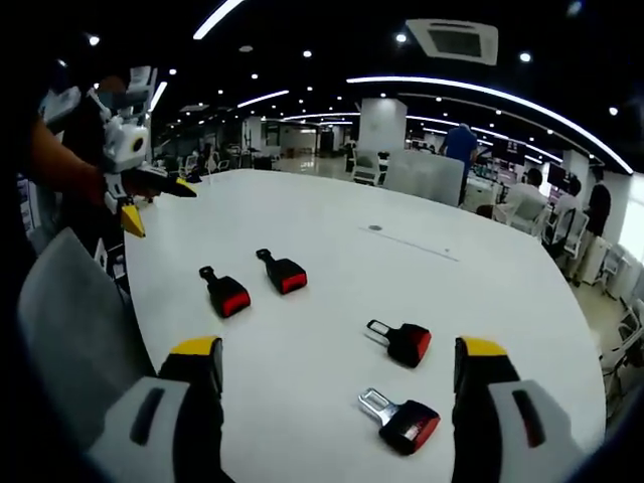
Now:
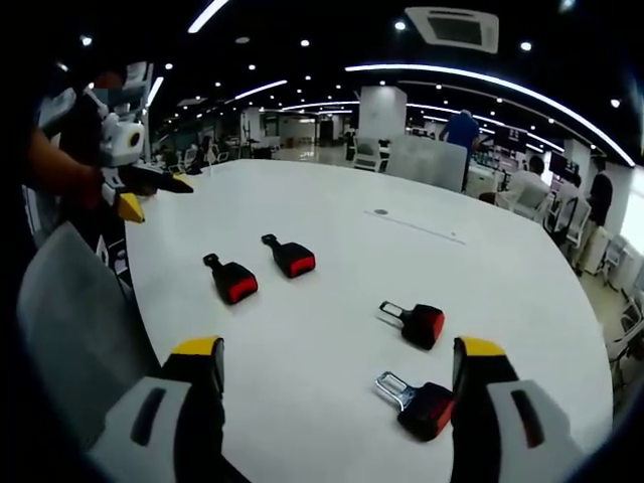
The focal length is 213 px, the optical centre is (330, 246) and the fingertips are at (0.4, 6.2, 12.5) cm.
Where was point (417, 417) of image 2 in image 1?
[398, 432]
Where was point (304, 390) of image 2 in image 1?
[291, 403]
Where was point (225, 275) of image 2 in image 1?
[220, 289]
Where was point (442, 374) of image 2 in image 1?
[425, 392]
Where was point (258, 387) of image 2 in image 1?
[249, 398]
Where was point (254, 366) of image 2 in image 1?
[245, 379]
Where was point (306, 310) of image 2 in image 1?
[296, 326]
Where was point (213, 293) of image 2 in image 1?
[208, 306]
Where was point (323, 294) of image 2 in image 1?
[314, 311]
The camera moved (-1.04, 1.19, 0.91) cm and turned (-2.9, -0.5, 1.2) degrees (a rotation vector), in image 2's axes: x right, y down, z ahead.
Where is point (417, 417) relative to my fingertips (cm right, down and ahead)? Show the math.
Same point in image 1: (398, 432)
Lens distortion: too large to triangulate
Depth by eye ≈ 12.6 cm
Right of the camera ≈ 7.5 cm
Down from the camera ≈ 14.7 cm
From the fingertips = (right, down, depth) - fingertips = (7.5, 14.7, 12.6) - (0.4, 6.2, 12.5) = (7.1, 8.5, 0.1) cm
Would closing now pinch that exact spot? no
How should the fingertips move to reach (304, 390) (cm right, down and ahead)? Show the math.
Same point in image 1: (291, 403)
Lens distortion: too large to triangulate
Depth by eye ≈ 17.3 cm
Right of the camera ≈ -2.5 cm
Down from the camera ≈ 14.1 cm
From the fingertips = (right, down, depth) - fingertips = (-2.5, 14.1, 17.3) - (0.4, 6.2, 12.5) = (-2.9, 7.9, 4.8) cm
Would closing now pinch that exact spot? no
